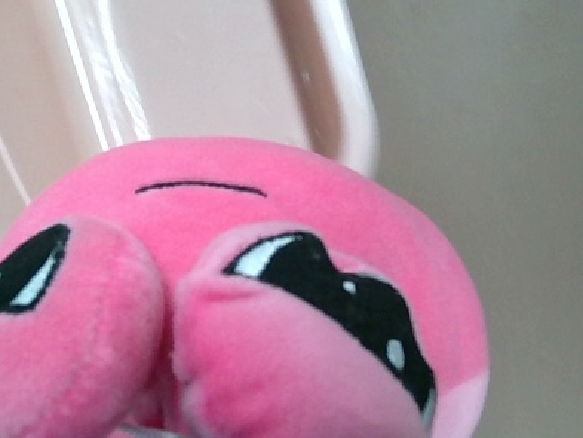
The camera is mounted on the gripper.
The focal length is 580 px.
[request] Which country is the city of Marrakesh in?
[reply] Morocco
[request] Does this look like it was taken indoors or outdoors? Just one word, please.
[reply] Indoors
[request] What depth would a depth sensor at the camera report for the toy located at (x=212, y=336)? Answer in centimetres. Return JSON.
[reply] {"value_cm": 9.3}
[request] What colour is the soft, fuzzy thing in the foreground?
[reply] It is bright pink.
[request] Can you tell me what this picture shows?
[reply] It shows a close-up of a pink plush toy with black and white markings, in front of a pale, glossy tray or bin on a plain greyish surface.
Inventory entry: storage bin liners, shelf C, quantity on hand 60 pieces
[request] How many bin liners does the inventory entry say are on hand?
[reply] The entry lists 60 pieces on hand.
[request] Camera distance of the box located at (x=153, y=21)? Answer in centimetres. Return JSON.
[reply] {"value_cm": 41.2}
